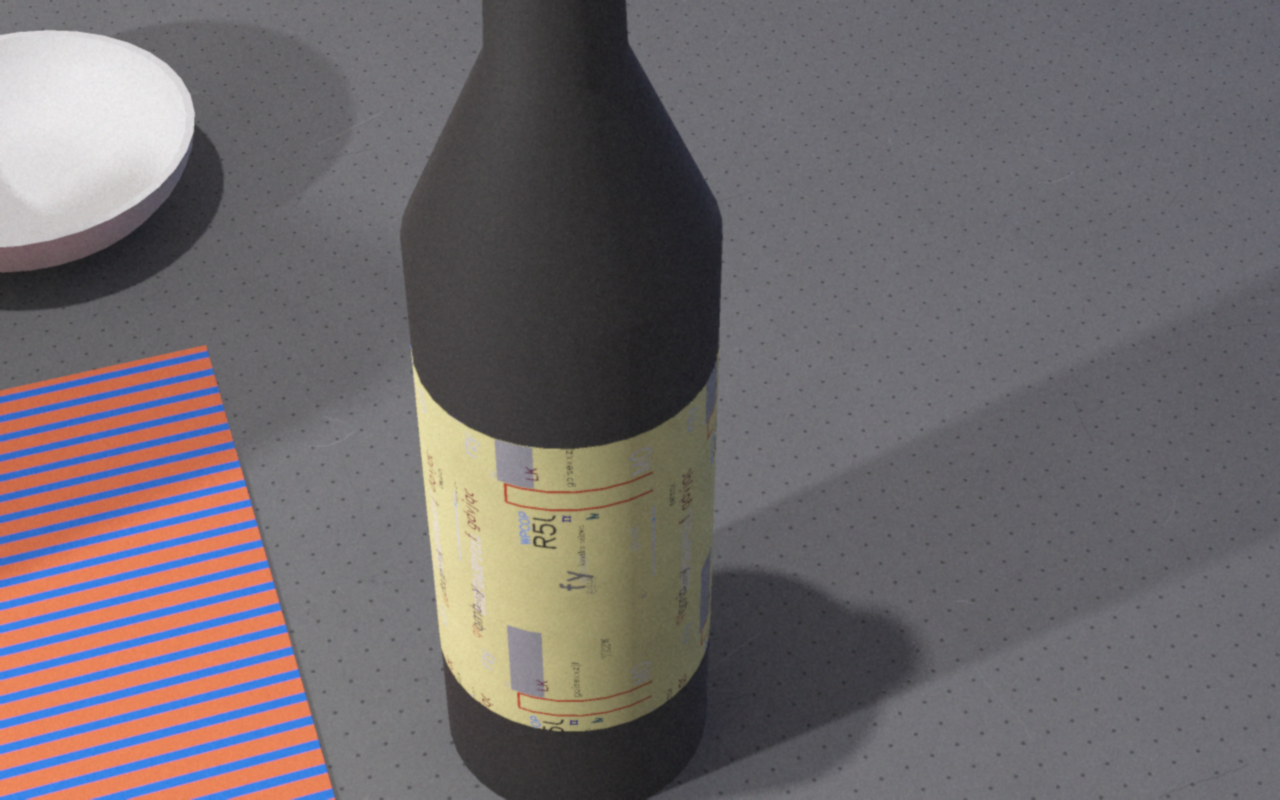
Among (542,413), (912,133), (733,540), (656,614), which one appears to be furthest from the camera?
(912,133)

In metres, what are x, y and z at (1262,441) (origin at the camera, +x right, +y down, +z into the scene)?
(0.205, 0.014, 0.733)

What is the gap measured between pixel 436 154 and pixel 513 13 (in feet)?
0.169

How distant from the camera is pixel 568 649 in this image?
576mm

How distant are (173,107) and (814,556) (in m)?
0.300

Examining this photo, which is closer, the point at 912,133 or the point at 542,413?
the point at 542,413

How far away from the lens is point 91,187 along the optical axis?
819mm

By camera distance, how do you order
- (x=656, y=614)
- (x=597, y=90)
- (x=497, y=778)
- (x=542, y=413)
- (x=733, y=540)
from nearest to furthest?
1. (x=597, y=90)
2. (x=542, y=413)
3. (x=656, y=614)
4. (x=497, y=778)
5. (x=733, y=540)

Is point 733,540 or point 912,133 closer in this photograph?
point 733,540

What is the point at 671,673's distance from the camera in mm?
601

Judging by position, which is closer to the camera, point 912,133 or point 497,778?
point 497,778

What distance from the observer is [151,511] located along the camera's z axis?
2.330ft

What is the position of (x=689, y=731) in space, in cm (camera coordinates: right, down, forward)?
(1.4, 9.4, 63.2)

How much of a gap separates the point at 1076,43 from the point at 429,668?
1.290 ft

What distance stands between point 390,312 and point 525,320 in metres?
0.287

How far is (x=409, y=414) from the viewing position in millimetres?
742

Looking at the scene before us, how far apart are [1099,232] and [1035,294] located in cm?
4.3

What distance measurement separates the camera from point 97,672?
66.4 cm

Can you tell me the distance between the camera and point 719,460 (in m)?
0.727

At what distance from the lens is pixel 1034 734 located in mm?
649

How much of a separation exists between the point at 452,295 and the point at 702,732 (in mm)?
198

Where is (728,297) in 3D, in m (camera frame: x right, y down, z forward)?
(0.031, -0.036, 0.782)

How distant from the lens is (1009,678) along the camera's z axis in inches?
26.14
